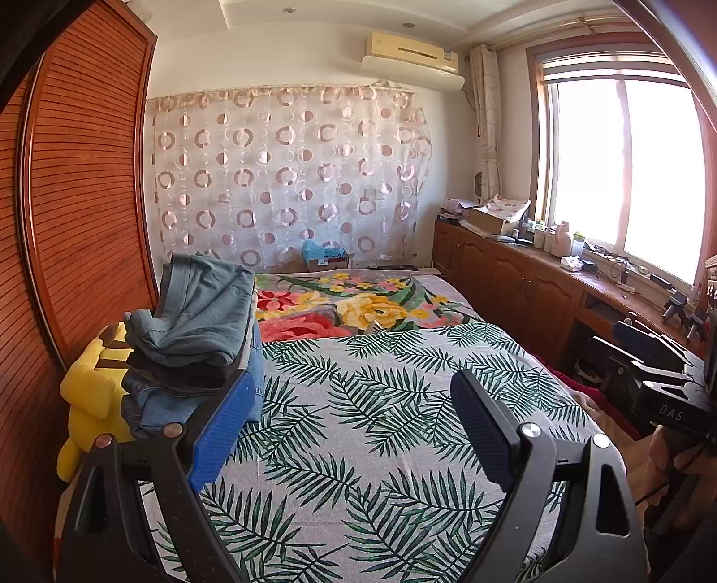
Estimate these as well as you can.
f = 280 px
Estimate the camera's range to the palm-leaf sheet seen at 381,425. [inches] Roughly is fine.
13

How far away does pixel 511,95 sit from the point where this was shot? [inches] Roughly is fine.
55

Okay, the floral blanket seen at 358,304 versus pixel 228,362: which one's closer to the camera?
pixel 228,362

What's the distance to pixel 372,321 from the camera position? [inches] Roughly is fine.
41

